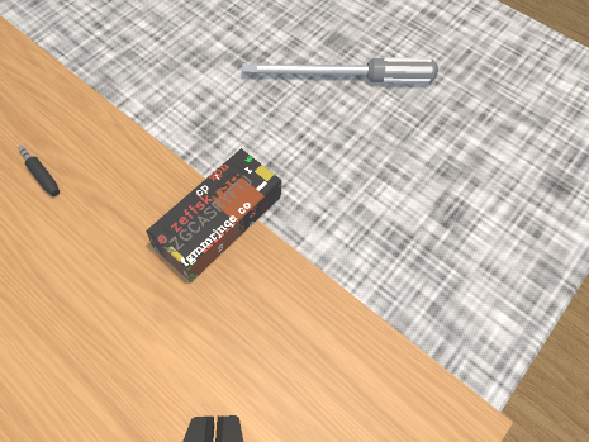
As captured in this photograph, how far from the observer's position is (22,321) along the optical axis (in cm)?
27.6

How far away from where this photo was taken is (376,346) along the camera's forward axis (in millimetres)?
284

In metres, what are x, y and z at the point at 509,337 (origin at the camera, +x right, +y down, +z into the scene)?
(0.113, 0.061, 0.293)

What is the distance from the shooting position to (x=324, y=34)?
1.265 ft

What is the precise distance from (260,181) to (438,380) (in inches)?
5.46

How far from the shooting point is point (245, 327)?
0.929 ft

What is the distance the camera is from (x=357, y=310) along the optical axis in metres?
0.29

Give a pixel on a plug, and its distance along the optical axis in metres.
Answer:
(39, 172), 0.307 metres

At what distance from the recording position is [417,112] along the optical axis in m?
0.36

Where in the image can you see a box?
[214,214]

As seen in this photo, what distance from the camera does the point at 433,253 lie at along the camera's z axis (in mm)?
312

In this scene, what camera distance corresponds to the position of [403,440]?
0.26 metres

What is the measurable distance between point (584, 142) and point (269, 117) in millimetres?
202

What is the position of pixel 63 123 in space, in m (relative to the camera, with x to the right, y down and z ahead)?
(-0.149, -0.063, 0.335)

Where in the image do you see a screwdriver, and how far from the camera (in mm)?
(371, 71), 355 mm

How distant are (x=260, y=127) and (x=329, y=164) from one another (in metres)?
0.05
